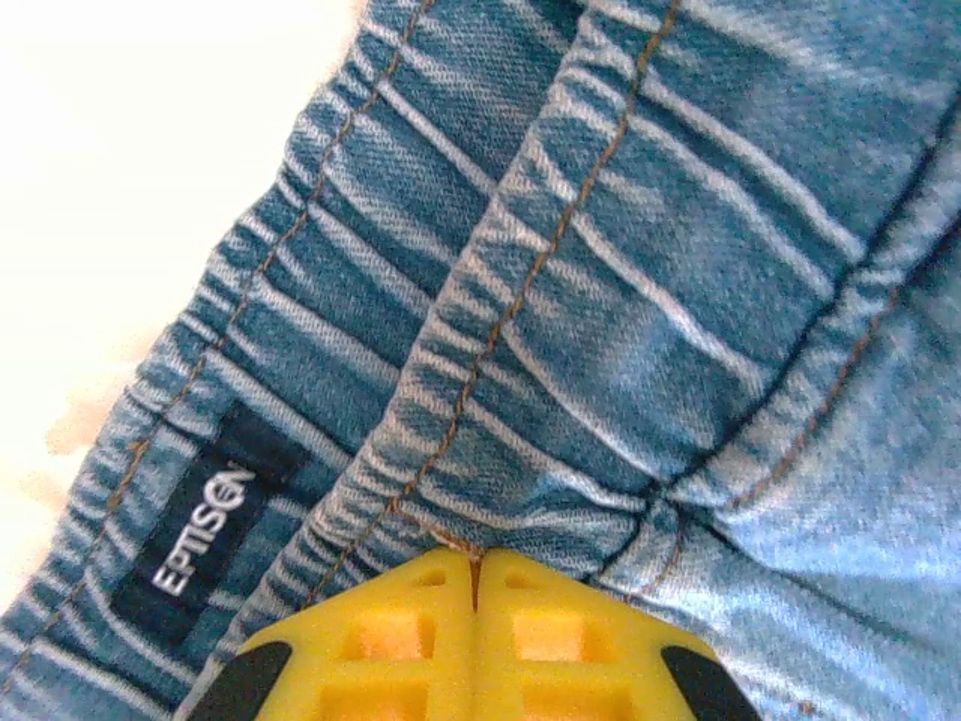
Picture-wise, does getting the gathered denim at pixel (676, 301) to the dark label at pixel (203, 533) require moving it down or up?
1: down
2: up
Answer: 1
Does the dark label at pixel (203, 533) appear to the left or to the right of the gathered denim at pixel (676, 301) in the frame?
1: left
2: right
Answer: 1
